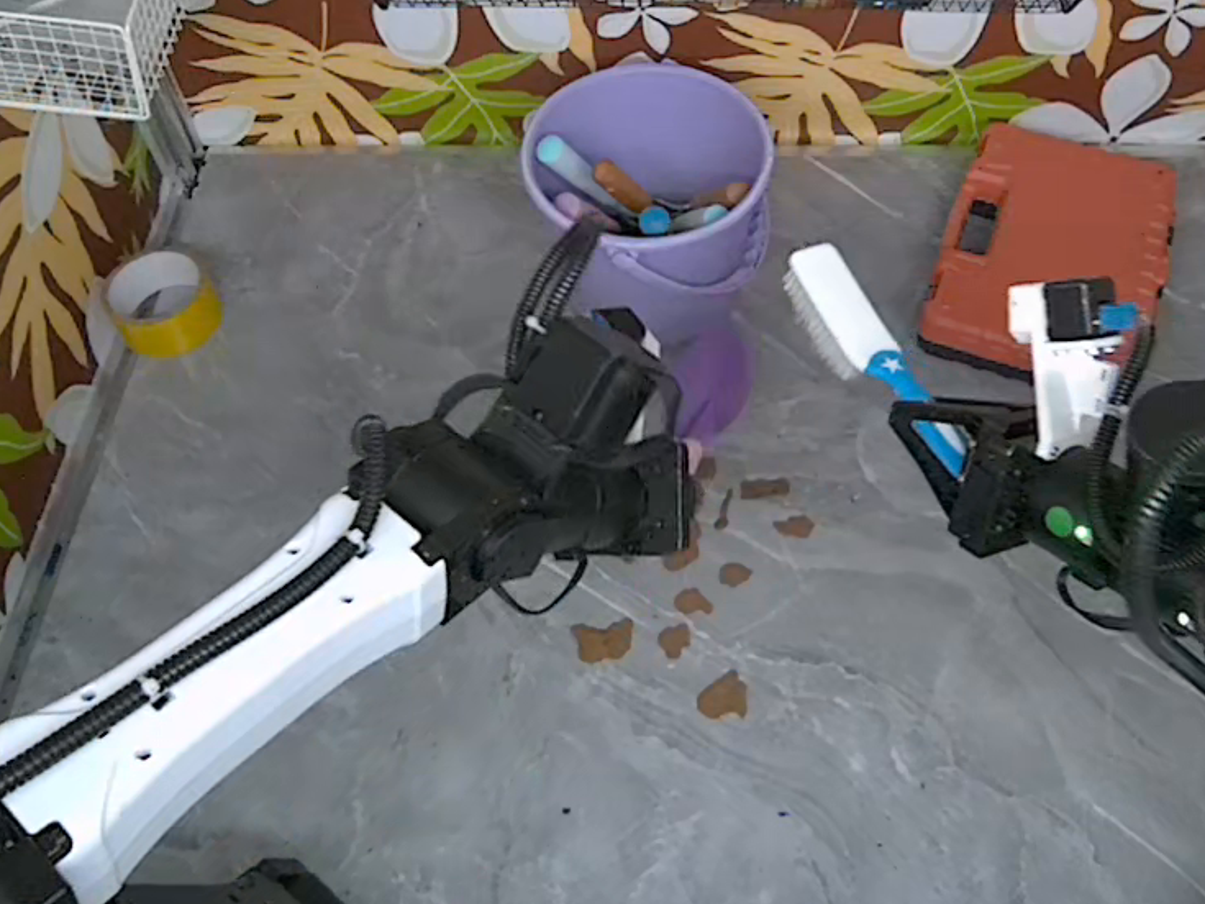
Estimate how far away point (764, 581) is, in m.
0.942
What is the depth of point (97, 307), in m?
1.072
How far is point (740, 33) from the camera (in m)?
1.149
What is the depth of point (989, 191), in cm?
113.5
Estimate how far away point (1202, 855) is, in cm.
81.7
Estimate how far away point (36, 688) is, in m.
0.895
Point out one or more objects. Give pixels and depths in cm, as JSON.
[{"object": "yellow tape roll", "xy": [161, 304], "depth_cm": 111.3}]
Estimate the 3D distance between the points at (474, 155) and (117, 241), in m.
0.351
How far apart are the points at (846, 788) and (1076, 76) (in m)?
0.709
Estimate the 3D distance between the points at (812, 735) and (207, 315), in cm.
63.2
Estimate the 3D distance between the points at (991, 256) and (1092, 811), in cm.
45.5
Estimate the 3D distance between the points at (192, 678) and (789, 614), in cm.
54.7
